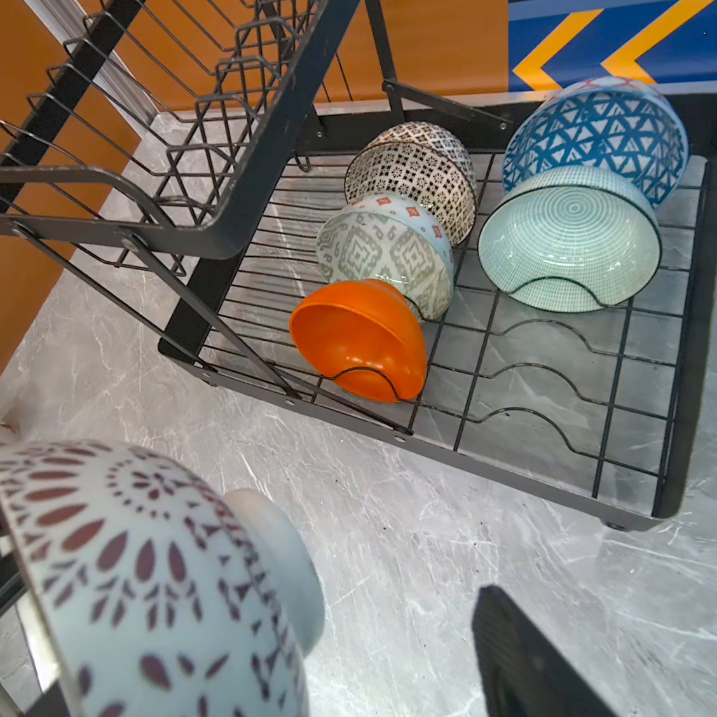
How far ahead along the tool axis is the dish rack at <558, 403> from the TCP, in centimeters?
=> 21.2 cm
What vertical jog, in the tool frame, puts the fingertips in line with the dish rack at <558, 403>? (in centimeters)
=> 8.3 cm down
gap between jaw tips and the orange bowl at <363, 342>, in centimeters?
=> 27.0 cm
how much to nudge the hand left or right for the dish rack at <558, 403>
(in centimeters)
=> 17.9 cm right
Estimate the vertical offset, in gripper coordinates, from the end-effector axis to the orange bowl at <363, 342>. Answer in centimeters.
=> 5.7 cm down
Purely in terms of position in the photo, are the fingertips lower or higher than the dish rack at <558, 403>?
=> lower
